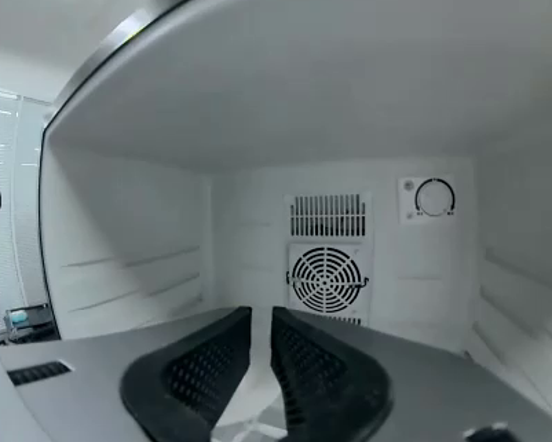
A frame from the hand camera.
Q1. how far away is the spot at x=454, y=219 from the camera in this shot
No need to be exact. Spell it out.
A1. Eight inches.

Q2. Depth reading at the spot at x=179, y=262? No need to be exact. Spell it out.
A2. Ten inches.

Q3. What's the distance between the spot at x=249, y=146 and the spot at x=179, y=262? No need to be exact. Spell it out.
A3. Seven inches.

Q4. What distance is the spot at x=259, y=388 from the camera at? No need to be exact. Spell it out.
A4. Eleven inches.

Q5. Range to the spot at x=263, y=267? No need to be exact. Spell it out.
A5. Eleven inches.

Q6. Which of these is closer to the viewer: the spot at x=295, y=194 or the spot at x=249, y=146?
A6. The spot at x=249, y=146.

Q7. How much is the distance from the spot at x=263, y=267 to the spot at x=454, y=219? No need to be exact. Spell it out.
A7. Nine inches.

